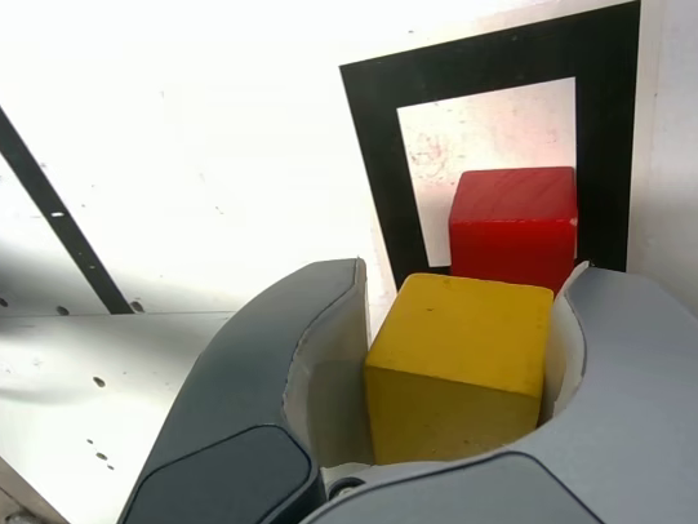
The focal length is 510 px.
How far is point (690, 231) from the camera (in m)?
0.184
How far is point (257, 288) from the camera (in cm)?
26.4
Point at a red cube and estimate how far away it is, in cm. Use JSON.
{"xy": [512, 222], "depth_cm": 16.0}
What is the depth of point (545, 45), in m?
0.161
